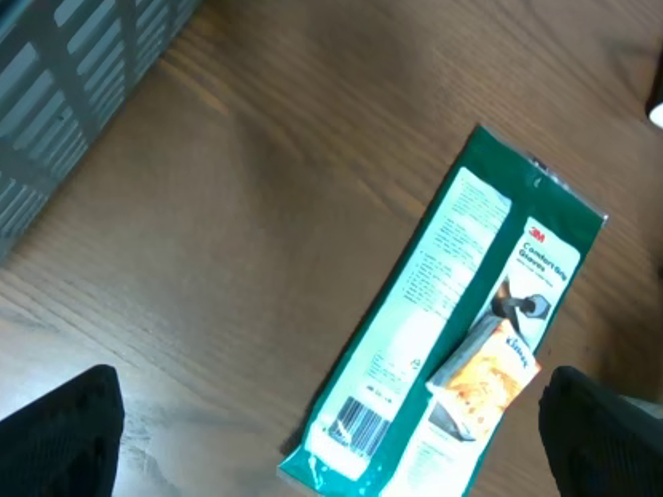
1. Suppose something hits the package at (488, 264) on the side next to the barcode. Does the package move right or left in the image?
Right
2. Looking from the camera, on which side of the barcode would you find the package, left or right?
Right
